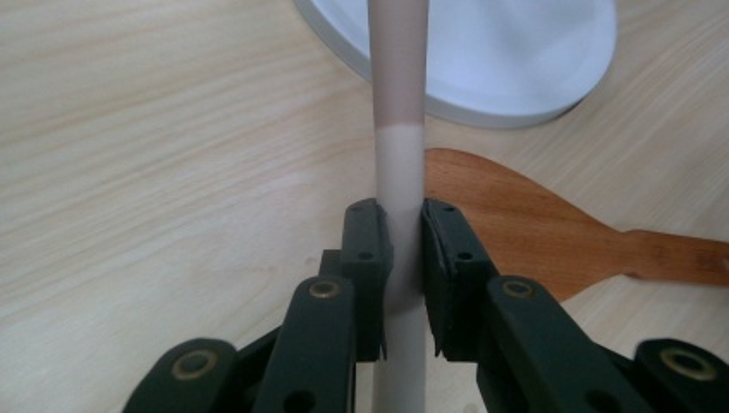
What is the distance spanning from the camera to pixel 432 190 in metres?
0.159

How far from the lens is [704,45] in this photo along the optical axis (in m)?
0.265

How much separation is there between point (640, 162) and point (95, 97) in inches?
10.59

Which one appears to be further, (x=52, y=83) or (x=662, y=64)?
(x=662, y=64)

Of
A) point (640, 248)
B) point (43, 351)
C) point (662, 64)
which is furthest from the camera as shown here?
point (662, 64)

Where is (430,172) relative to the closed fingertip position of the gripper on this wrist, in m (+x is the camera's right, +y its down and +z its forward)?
(0.019, -0.022, 0.047)

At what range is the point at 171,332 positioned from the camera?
122 millimetres

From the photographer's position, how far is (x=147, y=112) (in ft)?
0.462

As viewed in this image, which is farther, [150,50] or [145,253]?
[150,50]

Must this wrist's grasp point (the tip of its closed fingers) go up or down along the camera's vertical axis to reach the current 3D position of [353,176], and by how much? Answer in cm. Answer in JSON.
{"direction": "up", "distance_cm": 2.0}

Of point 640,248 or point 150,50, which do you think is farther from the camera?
point 640,248

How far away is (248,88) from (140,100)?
1.60 inches

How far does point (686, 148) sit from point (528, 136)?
118 millimetres

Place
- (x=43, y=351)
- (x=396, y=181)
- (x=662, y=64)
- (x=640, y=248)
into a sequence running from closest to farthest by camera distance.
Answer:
(x=396, y=181) < (x=43, y=351) < (x=640, y=248) < (x=662, y=64)

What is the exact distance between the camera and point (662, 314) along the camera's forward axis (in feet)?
0.607

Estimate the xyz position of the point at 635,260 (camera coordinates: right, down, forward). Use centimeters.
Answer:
(13.2, 2.6, 18.1)

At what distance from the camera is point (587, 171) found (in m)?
0.198

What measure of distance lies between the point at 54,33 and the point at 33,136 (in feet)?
0.140

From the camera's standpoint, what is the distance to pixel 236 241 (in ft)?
0.449

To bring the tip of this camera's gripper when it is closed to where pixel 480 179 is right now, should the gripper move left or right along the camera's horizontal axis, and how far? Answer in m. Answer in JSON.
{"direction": "right", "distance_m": 0.042}

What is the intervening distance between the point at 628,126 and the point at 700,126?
2.50 inches

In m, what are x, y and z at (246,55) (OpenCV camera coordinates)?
(-0.051, -0.065, 0.160)

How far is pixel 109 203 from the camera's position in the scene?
12.8cm

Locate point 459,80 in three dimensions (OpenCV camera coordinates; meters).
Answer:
(0.045, -0.060, 0.176)

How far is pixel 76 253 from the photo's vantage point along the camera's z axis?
0.121 metres

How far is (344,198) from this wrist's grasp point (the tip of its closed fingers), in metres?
0.045

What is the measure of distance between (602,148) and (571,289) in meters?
0.090
